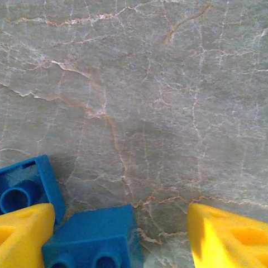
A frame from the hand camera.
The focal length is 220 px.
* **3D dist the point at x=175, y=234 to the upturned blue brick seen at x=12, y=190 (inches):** 3.2
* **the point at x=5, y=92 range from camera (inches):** 4.7
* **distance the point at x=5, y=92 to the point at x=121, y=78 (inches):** 2.6
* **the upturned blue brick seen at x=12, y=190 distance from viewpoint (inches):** 3.9
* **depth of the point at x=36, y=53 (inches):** 4.7
